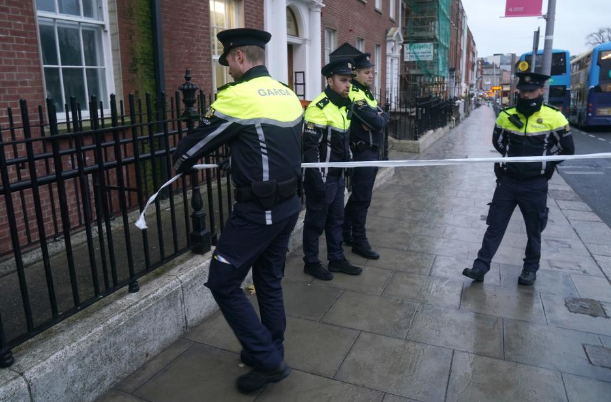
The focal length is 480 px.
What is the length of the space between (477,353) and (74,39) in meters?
5.60

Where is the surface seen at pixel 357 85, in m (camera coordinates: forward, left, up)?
(4.97, -0.53, 1.19)

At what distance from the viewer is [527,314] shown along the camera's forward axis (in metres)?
4.01

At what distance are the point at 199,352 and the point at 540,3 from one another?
36.1 feet

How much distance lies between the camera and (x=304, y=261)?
15.9 feet

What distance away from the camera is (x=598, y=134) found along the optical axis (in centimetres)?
2150

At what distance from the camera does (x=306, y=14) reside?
12.1 meters

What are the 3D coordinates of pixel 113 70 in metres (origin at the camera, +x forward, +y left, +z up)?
(6.35, 2.52, 1.71)

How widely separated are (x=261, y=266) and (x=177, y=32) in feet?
18.0

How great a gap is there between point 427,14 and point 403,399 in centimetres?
2901

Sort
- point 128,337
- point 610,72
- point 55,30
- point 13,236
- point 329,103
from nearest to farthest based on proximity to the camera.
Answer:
point 13,236
point 128,337
point 329,103
point 55,30
point 610,72

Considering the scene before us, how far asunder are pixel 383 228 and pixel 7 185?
188 inches

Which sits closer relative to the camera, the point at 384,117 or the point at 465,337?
the point at 465,337

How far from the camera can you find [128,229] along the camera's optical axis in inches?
132

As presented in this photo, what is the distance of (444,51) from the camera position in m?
35.1

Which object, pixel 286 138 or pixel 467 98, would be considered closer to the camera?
pixel 286 138

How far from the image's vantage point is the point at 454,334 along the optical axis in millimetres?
3690

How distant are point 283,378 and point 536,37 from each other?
14302 mm

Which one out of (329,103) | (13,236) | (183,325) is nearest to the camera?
(13,236)

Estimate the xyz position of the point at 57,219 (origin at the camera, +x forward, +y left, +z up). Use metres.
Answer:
(5.43, 2.78, -0.21)

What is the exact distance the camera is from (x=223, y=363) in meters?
3.31

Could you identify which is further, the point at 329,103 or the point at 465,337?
the point at 329,103

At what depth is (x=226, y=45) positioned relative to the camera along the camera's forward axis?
280 cm
